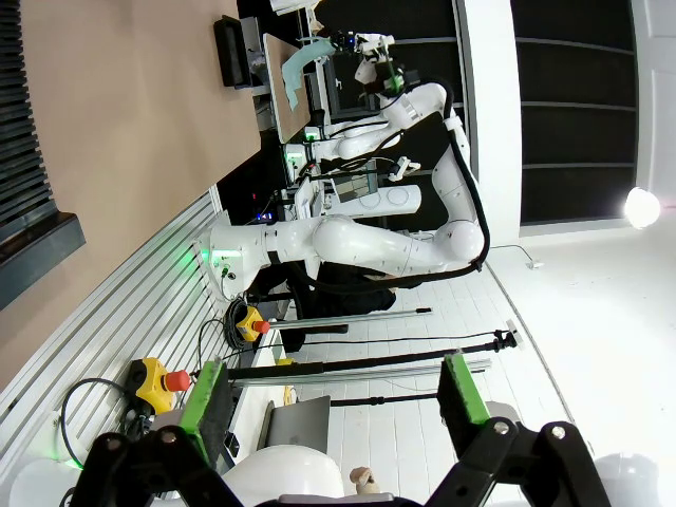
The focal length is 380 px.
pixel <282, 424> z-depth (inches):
43
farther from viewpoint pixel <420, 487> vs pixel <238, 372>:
pixel <420, 487>
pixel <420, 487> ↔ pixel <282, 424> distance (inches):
67
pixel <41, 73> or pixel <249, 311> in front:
pixel <41, 73>
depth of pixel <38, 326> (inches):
10
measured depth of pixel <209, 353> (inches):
36
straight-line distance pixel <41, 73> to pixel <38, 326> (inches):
10
